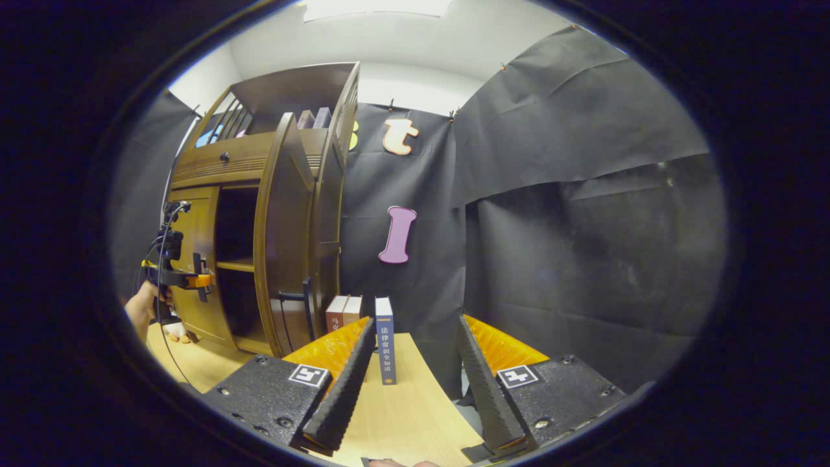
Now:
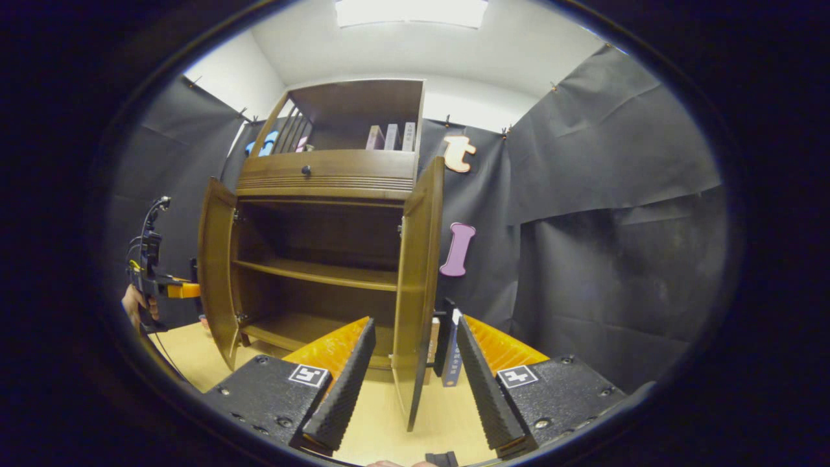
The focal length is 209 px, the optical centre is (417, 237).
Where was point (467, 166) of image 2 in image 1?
[407, 148]
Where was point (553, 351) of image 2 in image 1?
hidden
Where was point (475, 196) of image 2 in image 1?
[416, 178]
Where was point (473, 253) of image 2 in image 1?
[415, 238]
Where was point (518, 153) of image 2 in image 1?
[463, 134]
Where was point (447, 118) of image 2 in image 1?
[391, 102]
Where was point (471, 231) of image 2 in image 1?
[411, 214]
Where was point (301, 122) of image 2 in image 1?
[242, 114]
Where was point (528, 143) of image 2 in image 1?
[472, 123]
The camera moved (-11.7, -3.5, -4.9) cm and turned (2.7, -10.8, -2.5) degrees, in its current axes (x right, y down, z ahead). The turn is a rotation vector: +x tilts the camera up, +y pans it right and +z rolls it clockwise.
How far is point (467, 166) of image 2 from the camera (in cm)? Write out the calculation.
In image 1: (407, 148)
Lens distortion: too large to triangulate
Depth ≈ 111.8 cm
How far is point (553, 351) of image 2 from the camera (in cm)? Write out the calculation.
In image 1: hidden, so can't triangulate
Depth ≈ 55.8 cm
